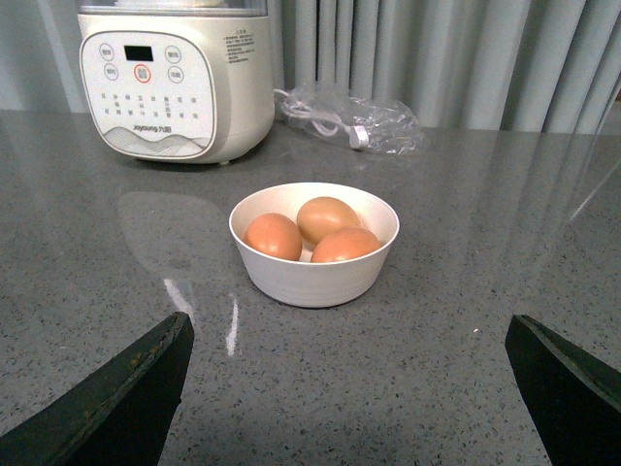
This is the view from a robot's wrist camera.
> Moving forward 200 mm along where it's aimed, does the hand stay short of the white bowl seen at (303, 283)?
no
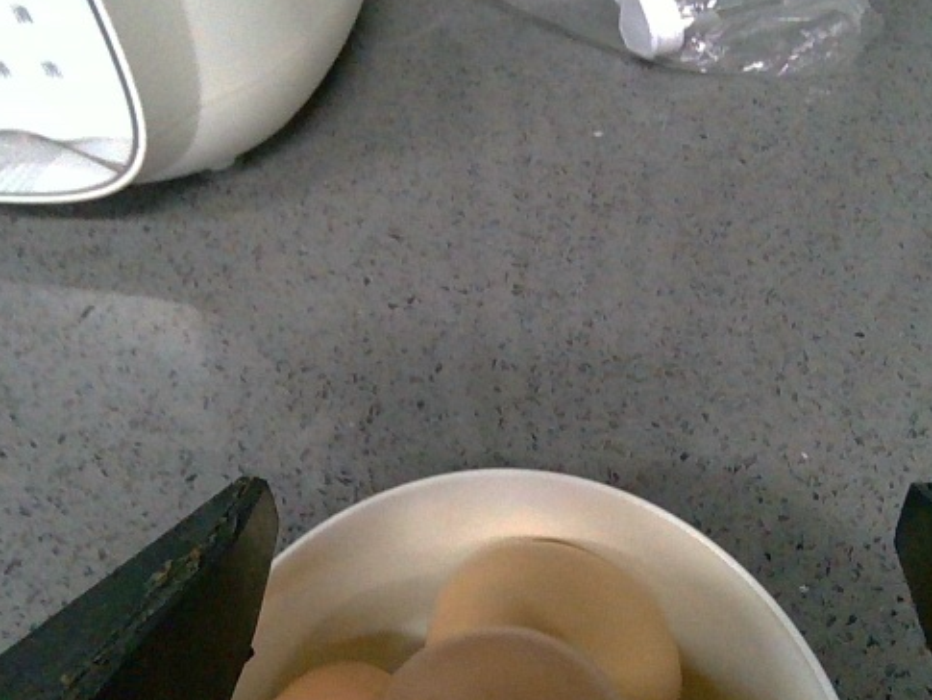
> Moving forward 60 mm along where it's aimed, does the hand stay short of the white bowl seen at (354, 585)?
no
